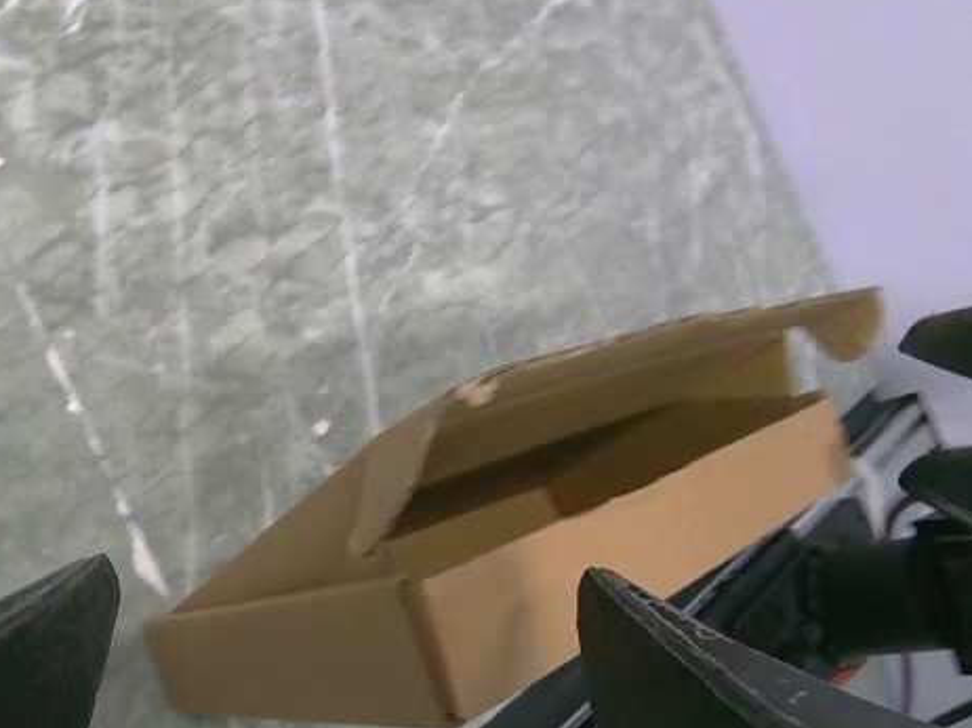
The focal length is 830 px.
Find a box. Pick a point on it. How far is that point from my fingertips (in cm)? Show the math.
Where the fingertips would meet: at (343, 581), depth ≈ 14.9 cm
Box: at (409, 598), depth ≈ 15.5 cm
Forward = object depth - fingertip depth = 15.5 - 14.9 = 0.6 cm
Right of the fingertips ≈ 1.2 cm
Down from the fingertips ≈ 0.4 cm
Total distance = sqrt(forward^2 + right^2 + down^2) = sqrt(0.6^2 + 1.2^2 + 0.4^2) = 1.4 cm
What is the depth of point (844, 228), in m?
0.643
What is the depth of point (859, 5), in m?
0.596
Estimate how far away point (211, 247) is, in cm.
30.7
